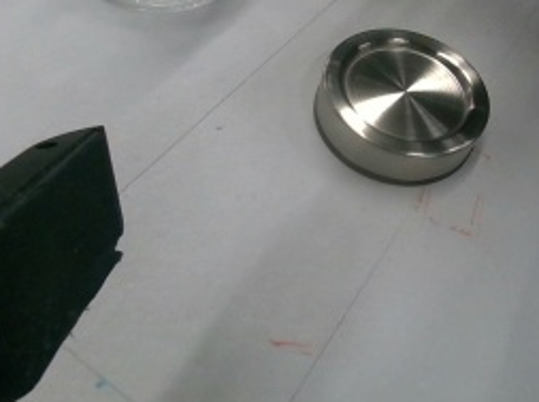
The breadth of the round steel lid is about 0.068 m.
